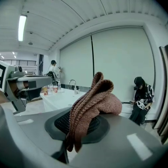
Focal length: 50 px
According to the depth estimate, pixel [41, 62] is 4.30 m from the camera.
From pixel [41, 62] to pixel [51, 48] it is 3.75 m.
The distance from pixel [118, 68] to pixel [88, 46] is 1.12 m.
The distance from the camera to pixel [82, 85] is 1.65 m.
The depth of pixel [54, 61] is 1.62 m.
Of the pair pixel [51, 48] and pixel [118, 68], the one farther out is pixel [51, 48].
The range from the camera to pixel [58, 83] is 0.95 m.
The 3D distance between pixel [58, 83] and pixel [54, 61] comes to 1.24 m.
